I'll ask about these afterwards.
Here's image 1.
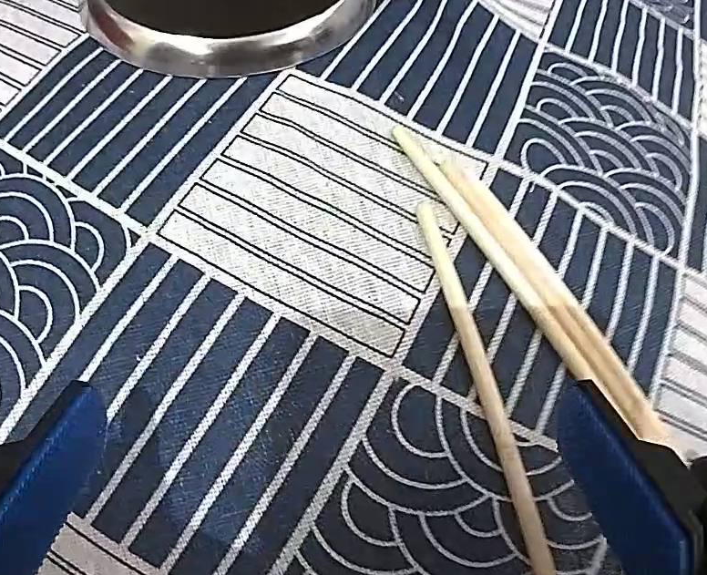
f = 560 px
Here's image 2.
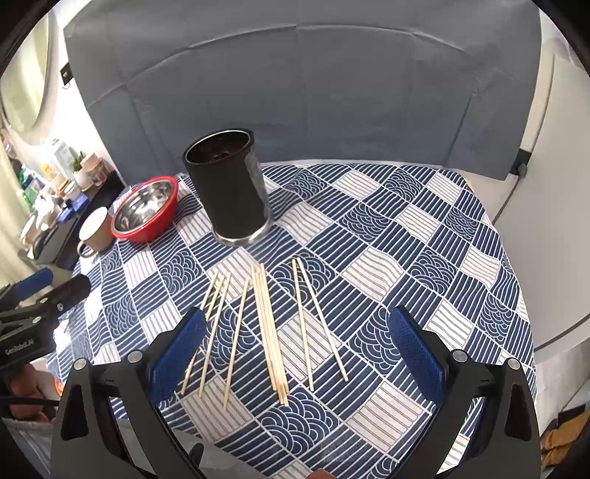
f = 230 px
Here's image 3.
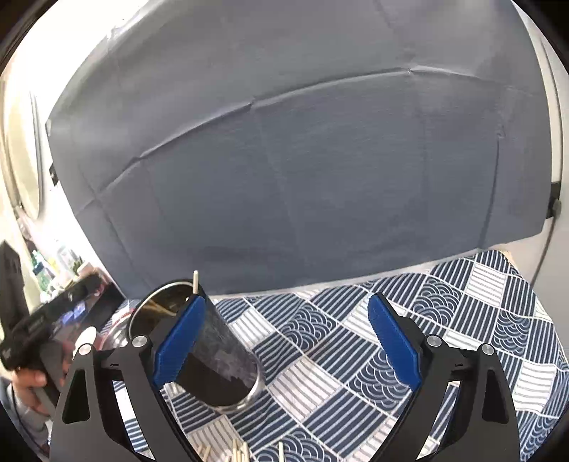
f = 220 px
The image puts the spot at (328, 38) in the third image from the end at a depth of 183 mm.
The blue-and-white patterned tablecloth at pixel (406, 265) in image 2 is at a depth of 324 mm.
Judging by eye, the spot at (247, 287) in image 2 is 325 mm from the camera.
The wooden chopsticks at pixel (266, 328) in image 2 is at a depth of 284 mm.
